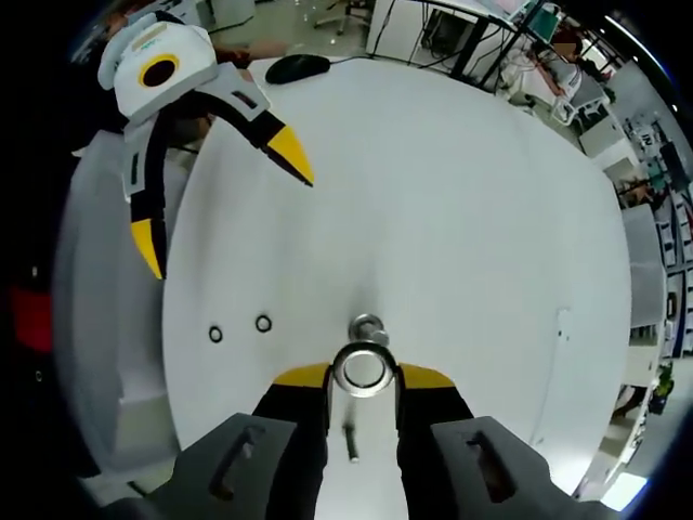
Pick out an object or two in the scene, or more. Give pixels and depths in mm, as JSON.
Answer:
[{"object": "washer", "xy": [362, 369], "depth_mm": 222}]

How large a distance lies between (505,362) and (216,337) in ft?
1.17

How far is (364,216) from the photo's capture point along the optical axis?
0.25m

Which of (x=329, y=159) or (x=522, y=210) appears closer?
(x=329, y=159)

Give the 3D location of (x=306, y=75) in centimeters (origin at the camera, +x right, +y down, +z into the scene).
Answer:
(-7.8, -30.9, 27.5)

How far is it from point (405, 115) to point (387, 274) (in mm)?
238

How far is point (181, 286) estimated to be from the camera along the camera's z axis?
216 mm

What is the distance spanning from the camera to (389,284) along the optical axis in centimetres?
23.9

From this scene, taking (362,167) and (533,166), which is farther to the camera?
(533,166)

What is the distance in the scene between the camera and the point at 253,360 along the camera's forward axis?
213 mm

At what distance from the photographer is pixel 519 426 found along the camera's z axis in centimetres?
22.3

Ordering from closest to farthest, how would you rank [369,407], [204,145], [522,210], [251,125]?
[251,125], [369,407], [204,145], [522,210]

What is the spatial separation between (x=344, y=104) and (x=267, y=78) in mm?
146

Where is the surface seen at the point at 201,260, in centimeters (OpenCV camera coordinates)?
(-17.6, -0.5, 22.3)

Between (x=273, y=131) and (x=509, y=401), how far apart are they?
41.2 centimetres

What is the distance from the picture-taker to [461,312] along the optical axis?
9.53 inches

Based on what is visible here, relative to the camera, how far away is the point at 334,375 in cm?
12.0

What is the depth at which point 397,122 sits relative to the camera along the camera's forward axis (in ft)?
0.91
